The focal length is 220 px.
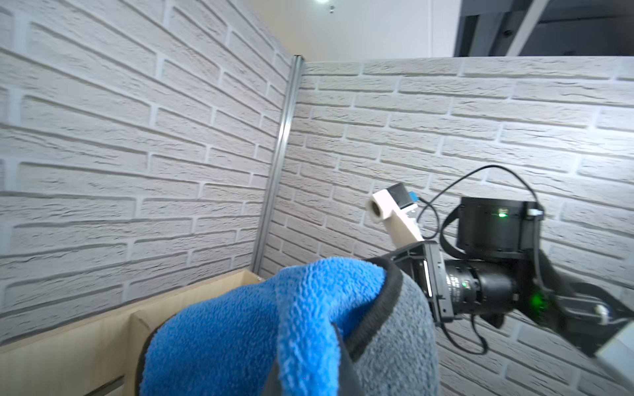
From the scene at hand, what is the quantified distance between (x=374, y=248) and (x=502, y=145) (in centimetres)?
41.5

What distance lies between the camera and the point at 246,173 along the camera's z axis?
725mm

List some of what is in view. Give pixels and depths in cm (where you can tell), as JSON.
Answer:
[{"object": "shelf", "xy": [86, 336], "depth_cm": 25.4}, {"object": "cloth", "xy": [257, 326]}]

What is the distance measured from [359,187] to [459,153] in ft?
0.941

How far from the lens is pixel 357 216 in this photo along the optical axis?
0.719 meters

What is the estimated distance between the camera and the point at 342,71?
0.769 metres

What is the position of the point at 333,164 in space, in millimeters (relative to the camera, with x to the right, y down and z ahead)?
(72, -88, 767)

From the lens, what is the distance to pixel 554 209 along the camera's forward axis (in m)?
0.500

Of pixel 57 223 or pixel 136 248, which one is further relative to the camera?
pixel 136 248

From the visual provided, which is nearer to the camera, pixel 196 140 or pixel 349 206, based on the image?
pixel 196 140

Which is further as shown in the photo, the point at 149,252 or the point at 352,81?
the point at 352,81

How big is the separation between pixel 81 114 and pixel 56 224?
0.190 m

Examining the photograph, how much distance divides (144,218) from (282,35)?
642 mm

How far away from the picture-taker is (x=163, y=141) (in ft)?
1.625

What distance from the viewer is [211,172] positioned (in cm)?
61.6

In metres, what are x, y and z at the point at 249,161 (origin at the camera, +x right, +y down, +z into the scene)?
(-0.208, -0.090, 0.724)

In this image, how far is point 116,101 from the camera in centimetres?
41.5

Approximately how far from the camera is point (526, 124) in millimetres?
528
